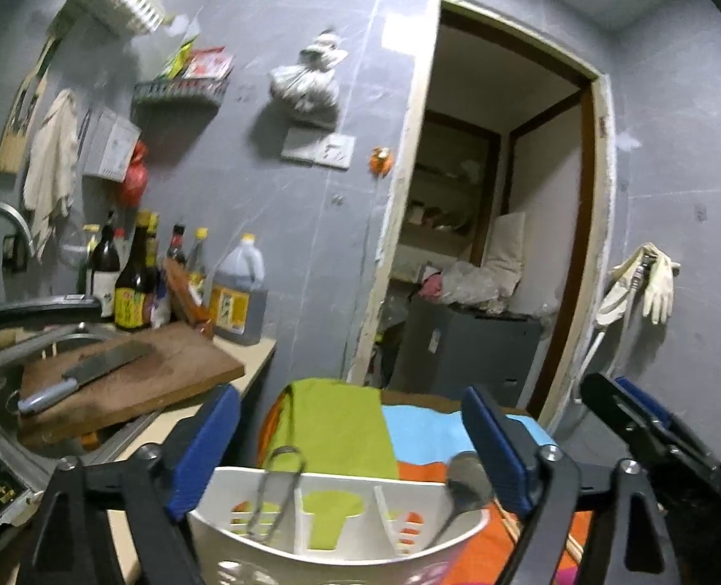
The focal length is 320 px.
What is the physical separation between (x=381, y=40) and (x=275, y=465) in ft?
3.343

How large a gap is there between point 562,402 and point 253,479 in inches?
42.20

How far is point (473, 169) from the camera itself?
200.8cm

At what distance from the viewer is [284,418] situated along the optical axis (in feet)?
1.402

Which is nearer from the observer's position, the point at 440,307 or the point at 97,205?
the point at 97,205

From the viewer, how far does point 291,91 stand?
0.618 m

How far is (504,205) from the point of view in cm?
188.6

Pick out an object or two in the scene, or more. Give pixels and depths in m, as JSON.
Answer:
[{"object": "white slotted utensil caddy", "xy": [336, 561], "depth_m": 0.114}, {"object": "colourful cloth", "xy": [346, 417], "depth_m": 0.462}, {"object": "wooden cutting board", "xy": [140, 371], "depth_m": 0.383}, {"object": "metal spoon", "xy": [462, 489], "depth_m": 0.178}, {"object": "cleaver", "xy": [89, 371], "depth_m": 0.337}]

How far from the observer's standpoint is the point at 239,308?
67.3cm

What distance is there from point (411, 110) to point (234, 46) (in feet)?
1.846

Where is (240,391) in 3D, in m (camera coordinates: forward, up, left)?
(0.484, -0.165, 0.200)

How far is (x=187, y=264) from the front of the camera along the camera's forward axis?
0.733 m

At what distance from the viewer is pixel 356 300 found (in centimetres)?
79.7

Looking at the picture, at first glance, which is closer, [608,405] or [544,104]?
[608,405]

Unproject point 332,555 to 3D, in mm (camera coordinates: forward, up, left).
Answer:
(190, -215, 20)

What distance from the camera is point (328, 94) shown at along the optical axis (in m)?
0.640

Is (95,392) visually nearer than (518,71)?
Yes

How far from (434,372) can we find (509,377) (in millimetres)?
377
